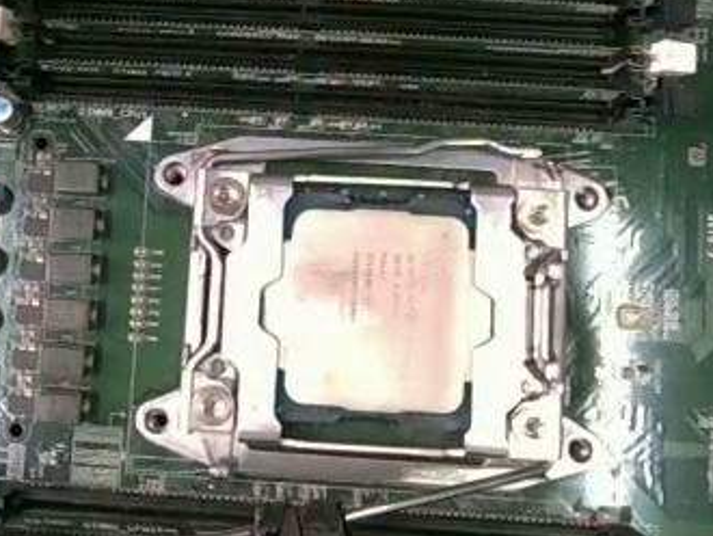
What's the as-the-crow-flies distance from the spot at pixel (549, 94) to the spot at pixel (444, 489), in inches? 3.6 in
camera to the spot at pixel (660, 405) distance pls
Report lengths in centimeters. 20.3 cm
